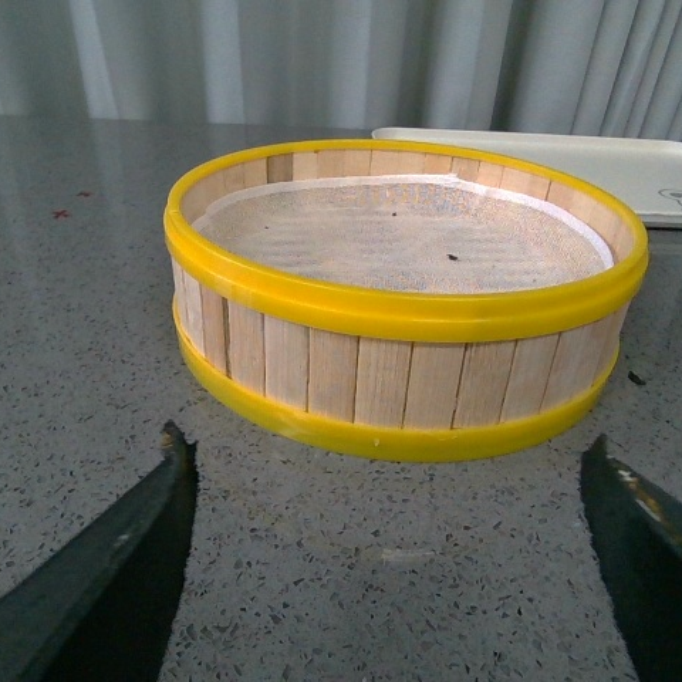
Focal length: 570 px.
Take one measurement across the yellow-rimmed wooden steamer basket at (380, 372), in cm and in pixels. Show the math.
True span: about 17.8 cm
Edge pixels: (175, 280), (623, 321)
Span in pixels = sqrt((623 - 175)^2 + (321 - 280)^2) = 450 px
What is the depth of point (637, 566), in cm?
8.3
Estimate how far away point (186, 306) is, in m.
0.233
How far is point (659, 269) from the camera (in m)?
0.376
